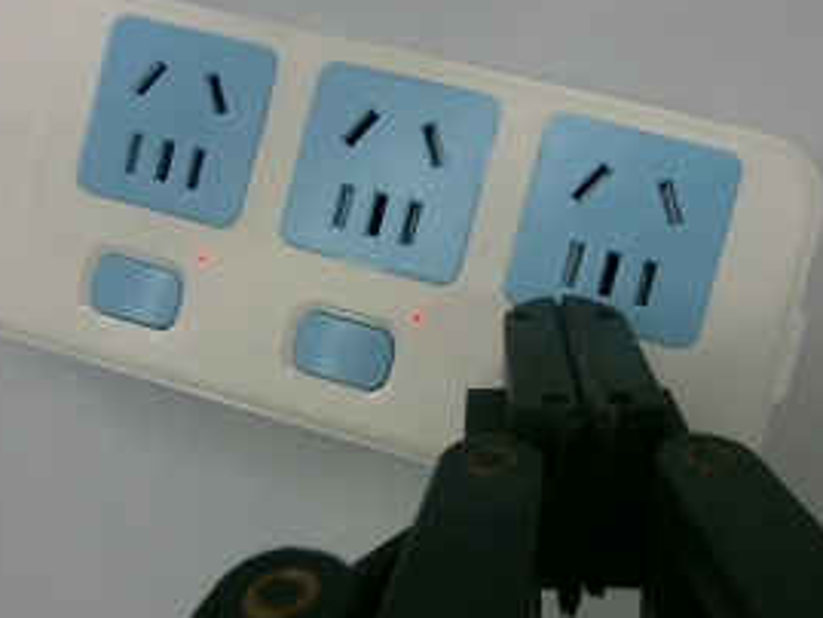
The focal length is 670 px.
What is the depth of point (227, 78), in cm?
12.2
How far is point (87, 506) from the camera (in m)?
0.158
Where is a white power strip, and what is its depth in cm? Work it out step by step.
Location: (249, 206)
Edges: (323, 430), (407, 57)
Apparent size = √((407 − 323)² + (430 − 57)²) = 382 px
Real size ≈ 6.9 cm
Distance from the camera = focal length × real size ÷ apparent size = 670 × 6.9 ÷ 382 = 12.1 cm
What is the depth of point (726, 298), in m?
0.113
